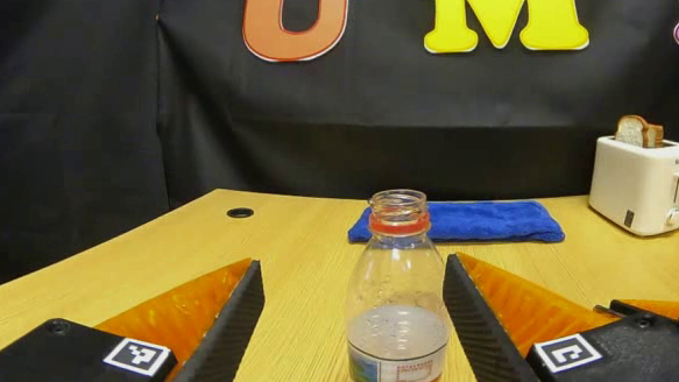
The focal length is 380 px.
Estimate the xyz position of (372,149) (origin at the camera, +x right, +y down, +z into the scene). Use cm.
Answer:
(6.4, -9.1, 72.5)

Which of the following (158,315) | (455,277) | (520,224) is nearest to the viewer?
(158,315)

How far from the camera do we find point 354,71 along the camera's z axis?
2.267 feet

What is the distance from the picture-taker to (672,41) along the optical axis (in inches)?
18.90

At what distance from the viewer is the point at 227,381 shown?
4.03 inches

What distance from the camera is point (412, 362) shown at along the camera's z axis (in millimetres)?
180

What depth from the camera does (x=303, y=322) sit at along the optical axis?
36.2 cm

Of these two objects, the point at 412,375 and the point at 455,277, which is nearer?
the point at 455,277

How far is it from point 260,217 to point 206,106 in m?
0.369

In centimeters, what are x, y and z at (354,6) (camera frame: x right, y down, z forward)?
(2.8, -42.0, 66.5)

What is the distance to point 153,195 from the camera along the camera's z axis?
0.850 meters

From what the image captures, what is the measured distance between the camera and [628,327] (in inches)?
2.77

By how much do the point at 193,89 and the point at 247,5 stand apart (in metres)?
0.266

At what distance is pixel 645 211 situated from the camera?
1.399 ft

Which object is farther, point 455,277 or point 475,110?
point 475,110

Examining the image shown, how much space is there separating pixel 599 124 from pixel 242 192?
2.495ft

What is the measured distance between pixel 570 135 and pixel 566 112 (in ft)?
0.172

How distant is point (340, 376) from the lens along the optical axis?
0.910ft

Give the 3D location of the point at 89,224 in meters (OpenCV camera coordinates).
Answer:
(-0.572, 0.122, 0.721)

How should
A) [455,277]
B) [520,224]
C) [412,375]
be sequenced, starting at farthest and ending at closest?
1. [520,224]
2. [412,375]
3. [455,277]

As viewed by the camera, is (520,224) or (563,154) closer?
(520,224)

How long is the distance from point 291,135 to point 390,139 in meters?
0.211

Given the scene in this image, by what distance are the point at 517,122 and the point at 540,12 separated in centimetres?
24.9
